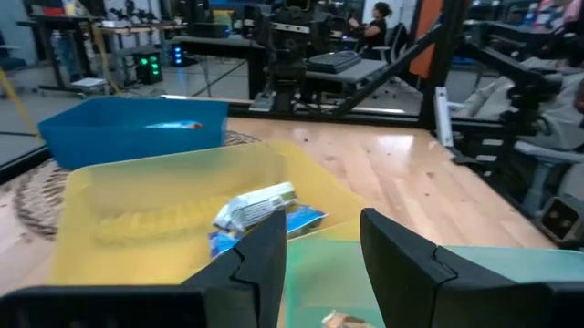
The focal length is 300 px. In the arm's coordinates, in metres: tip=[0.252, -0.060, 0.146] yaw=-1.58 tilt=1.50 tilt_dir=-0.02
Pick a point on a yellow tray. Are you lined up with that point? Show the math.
Yellow tray: pixel (156, 205)
Going straight down, the gripper lands: below the picture
Gap right in the picture ≈ -0.170 m
Gap up in the picture ≈ 0.220 m
Picture right, in the arm's axes = (cos(yaw), sin(yaw)) = (cos(-1.58), sin(-1.58)) = (-0.009, -1.000)
Picture up, in the arm's axes = (-sin(yaw), cos(yaw)) = (1.000, -0.009)
Move = gap right × picture right + gap up × picture up = -0.170 × (-0.009, -1.000) + 0.220 × (1.000, -0.009) = (0.222, 0.168) m
New position = tip + move = (0.252, -0.060) + (0.222, 0.168) = (0.474, 0.108) m
Distance to move = √(0.222² + 0.168²) = 0.278 m
Lined up (within 0.02 m)? 0.278 ≥ 0.02, so no
